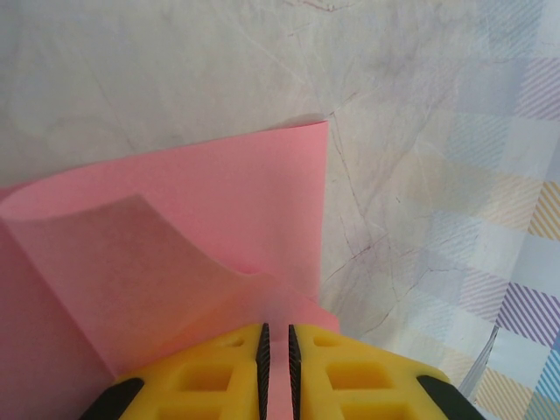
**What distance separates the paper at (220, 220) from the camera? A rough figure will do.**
Around 7 centimetres.

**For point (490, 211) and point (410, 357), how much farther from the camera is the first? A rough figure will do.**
Around 5 centimetres, I think.

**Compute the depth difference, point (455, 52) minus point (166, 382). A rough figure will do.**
Roughly 7 centimetres.

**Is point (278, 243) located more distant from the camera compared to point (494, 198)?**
nope

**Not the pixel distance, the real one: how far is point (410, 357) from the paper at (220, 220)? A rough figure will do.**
About 20 centimetres, straight-line.

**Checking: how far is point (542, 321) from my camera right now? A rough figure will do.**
Looks like 56 centimetres.

